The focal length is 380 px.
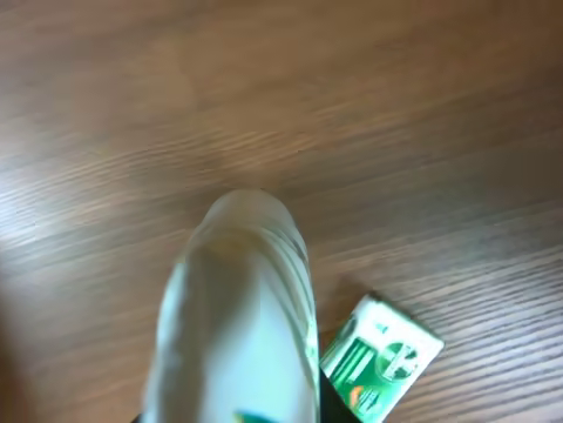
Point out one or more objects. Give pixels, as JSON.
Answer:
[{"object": "pale bottle", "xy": [236, 317]}]

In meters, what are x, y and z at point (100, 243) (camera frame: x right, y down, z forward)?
(-0.126, 0.022, 0.256)

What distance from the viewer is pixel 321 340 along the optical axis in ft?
0.89

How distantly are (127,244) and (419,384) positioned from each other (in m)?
0.23

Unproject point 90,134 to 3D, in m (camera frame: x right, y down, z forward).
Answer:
(-0.128, -0.052, 0.247)

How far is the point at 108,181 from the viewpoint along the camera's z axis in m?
0.25

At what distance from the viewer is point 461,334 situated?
275mm

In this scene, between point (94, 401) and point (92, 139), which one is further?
point (94, 401)

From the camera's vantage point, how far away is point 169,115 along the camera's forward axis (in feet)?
0.81

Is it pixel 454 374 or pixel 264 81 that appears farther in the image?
pixel 454 374

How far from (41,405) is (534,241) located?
0.37 m

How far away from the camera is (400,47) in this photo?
0.821 feet

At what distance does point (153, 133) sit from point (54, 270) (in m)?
0.12

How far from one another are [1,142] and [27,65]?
0.06 metres

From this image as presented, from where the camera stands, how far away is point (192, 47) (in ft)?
0.80

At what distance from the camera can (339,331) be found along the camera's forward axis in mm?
257

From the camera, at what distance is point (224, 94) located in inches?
9.78
